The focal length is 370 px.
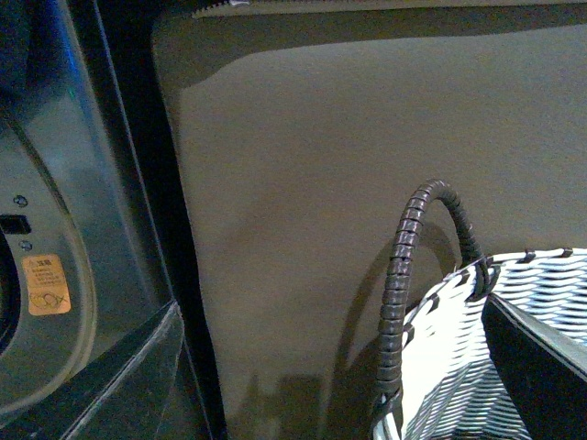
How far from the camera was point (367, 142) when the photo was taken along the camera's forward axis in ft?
0.825

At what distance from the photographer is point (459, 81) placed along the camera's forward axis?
233mm

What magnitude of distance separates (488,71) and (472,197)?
8.8cm

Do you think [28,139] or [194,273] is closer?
[28,139]

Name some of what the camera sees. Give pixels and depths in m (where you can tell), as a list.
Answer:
- orange sticker (46, 284): 0.294 m
- dark wrapped handle (403, 275): 0.169 m
- woven basket (468, 366)

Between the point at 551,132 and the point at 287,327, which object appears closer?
the point at 551,132

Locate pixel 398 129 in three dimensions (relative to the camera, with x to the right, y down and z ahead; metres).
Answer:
(0.071, -0.064, 0.248)

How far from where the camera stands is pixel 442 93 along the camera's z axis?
0.236 m

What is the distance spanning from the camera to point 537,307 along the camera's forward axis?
1.027 feet

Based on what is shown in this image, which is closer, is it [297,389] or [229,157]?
[229,157]

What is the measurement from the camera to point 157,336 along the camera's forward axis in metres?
0.088

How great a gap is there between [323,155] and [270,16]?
9.2 cm

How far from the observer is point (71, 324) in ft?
1.030

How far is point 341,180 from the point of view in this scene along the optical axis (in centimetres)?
26.5

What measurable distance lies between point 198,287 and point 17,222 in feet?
0.484

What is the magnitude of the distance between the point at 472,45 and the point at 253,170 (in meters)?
0.161

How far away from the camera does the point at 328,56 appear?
0.739 ft

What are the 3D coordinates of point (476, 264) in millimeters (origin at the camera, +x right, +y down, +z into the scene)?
(129, 28, 256)
